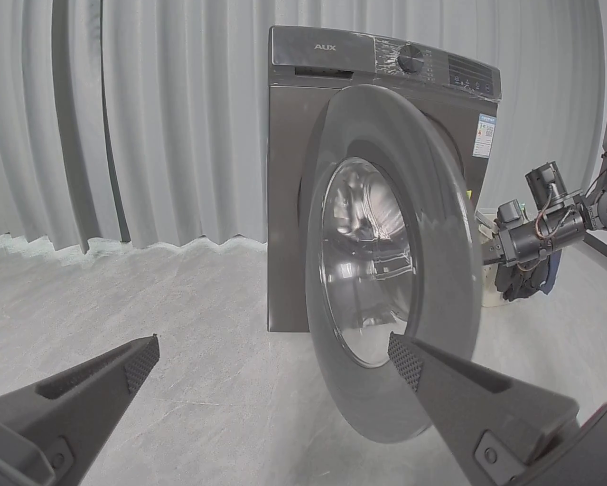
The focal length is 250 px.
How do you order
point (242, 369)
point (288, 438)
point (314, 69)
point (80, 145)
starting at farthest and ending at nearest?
point (80, 145)
point (242, 369)
point (288, 438)
point (314, 69)

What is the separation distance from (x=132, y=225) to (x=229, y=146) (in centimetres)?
62.2

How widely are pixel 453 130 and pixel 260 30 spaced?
789mm

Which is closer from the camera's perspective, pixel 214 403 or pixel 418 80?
pixel 418 80

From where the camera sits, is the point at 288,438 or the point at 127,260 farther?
the point at 127,260

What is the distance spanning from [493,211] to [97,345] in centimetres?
165.8

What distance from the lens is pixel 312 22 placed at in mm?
752

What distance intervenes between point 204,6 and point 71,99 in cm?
69.6

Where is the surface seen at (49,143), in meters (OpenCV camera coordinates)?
(-1.076, -0.400, 0.661)

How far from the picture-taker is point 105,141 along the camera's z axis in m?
0.808

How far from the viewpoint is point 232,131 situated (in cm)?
93.4

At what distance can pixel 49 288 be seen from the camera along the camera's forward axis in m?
0.753

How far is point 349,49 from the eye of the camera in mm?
404

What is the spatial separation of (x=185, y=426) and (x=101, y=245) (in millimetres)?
1078

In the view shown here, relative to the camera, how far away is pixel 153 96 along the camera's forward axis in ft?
2.576

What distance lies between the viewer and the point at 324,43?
0.394 m

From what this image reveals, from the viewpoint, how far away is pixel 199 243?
1.214 m

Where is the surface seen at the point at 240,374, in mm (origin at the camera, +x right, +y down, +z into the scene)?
(-170, 380, 655)

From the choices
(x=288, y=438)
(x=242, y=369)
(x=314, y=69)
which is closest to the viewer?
(x=314, y=69)

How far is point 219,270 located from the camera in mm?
1057

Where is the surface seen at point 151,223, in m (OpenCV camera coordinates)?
(-0.754, -0.082, 1.085)

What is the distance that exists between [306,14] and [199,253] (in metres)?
1.173

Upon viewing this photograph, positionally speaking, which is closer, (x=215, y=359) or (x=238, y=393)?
(x=238, y=393)
